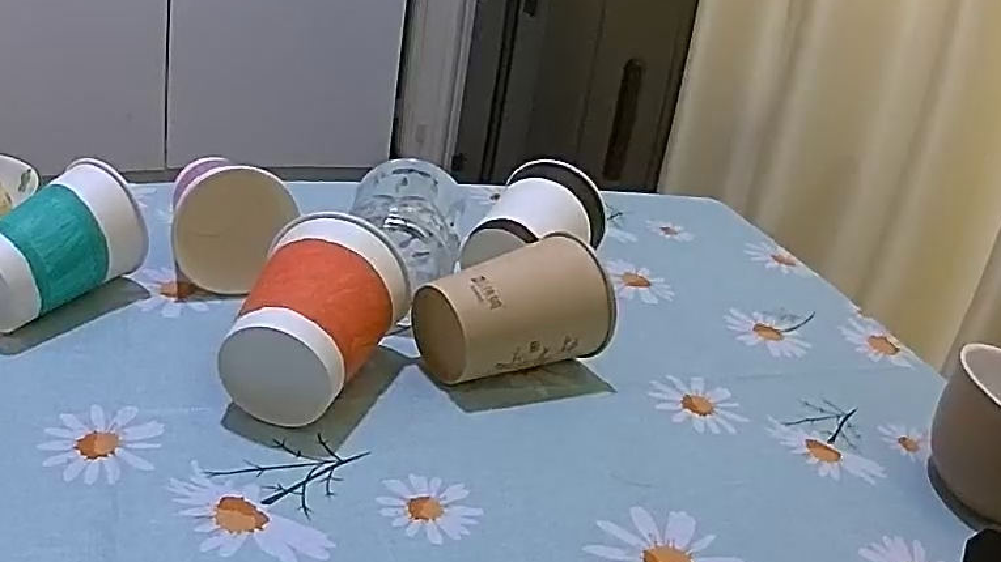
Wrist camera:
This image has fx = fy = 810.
So how long's the brown paper cup at 525,307, in centimeters? Format: JSON
=> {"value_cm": 10.5}
How wide is the orange-banded cup at 329,296 where the fingers would close on it, in centimeters? Format: JSON
=> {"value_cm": 6.2}
Tell me the width of the brown paper cup at 525,307 in the real world. Measure in centimeters. Format: JSON
=> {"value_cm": 5.8}
Compute the depth of the teal-banded cup at 75,235 in camera coordinates. Measure in centimeters. Format: JSON
=> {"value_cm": 40.3}
